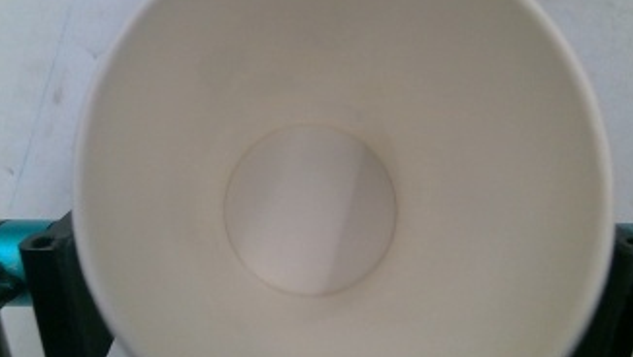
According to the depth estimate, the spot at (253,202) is fourteen centimetres from the camera.
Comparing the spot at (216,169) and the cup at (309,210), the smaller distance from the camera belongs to the spot at (216,169).
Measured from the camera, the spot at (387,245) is fourteen centimetres away.
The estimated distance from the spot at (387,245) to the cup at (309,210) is three centimetres.
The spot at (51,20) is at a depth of fourteen centimetres.
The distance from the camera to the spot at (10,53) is fourteen centimetres.
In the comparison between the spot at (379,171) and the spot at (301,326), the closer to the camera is the spot at (301,326).
